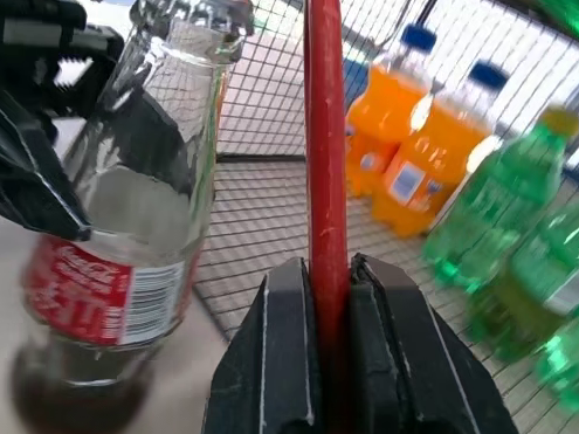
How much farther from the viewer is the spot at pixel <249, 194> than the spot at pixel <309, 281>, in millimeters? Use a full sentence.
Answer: The depth of the spot at pixel <249, 194> minus the depth of the spot at pixel <309, 281> comes out to 291 millimeters.
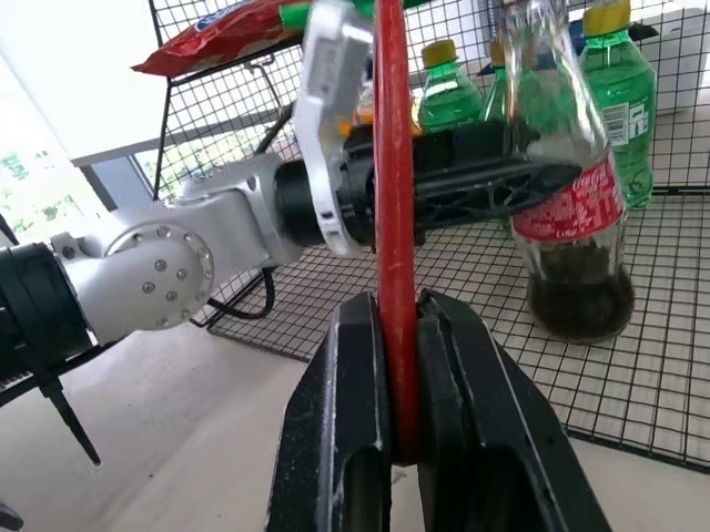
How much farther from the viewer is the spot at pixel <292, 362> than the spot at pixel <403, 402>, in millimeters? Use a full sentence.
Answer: The depth of the spot at pixel <292, 362> minus the depth of the spot at pixel <403, 402> comes out to 260 millimeters.
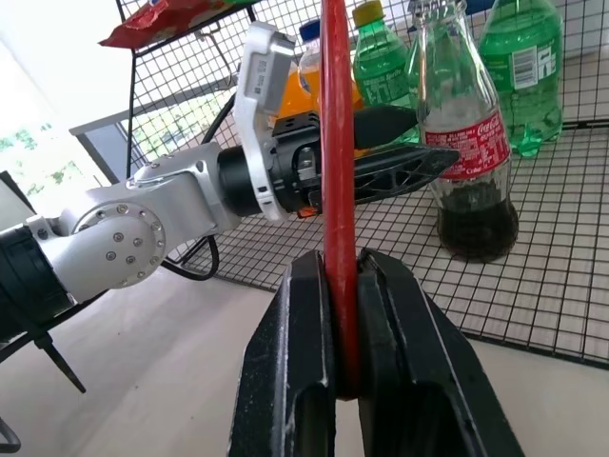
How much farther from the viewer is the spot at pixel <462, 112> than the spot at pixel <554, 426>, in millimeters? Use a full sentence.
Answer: The depth of the spot at pixel <462, 112> minus the depth of the spot at pixel <554, 426> comes out to 43 millimeters.
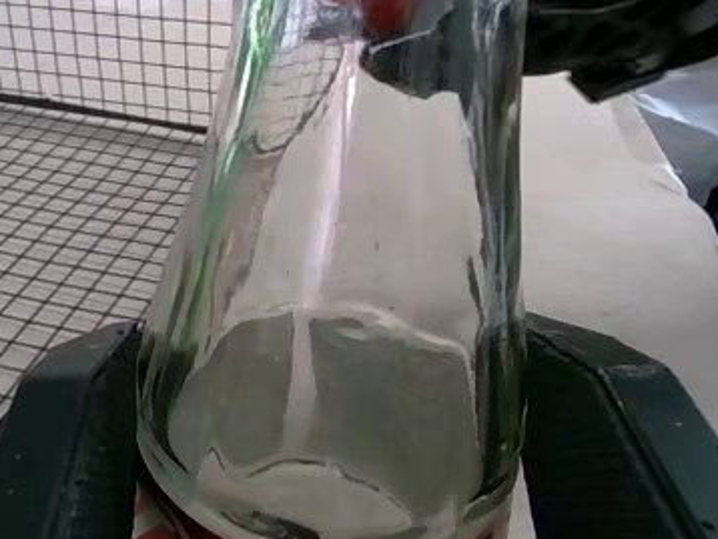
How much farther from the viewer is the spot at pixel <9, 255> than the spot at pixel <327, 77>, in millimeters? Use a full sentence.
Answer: The depth of the spot at pixel <9, 255> minus the depth of the spot at pixel <327, 77> comes out to 225 millimeters.
